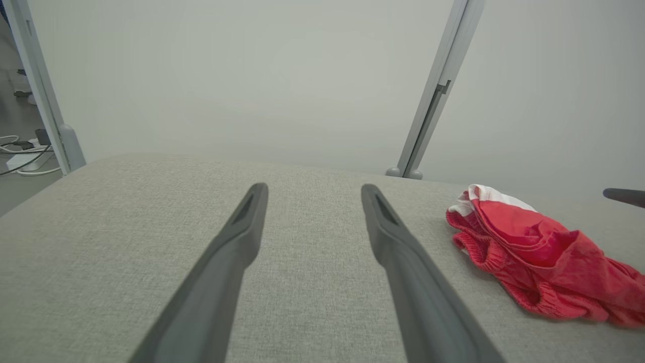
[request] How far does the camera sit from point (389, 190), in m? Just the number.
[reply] 0.383
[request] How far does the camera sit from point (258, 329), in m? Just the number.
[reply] 0.182
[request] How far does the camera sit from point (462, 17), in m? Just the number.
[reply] 0.550
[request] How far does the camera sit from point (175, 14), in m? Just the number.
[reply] 0.558
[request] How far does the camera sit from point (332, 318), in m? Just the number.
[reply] 0.196
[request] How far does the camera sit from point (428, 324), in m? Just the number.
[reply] 0.056
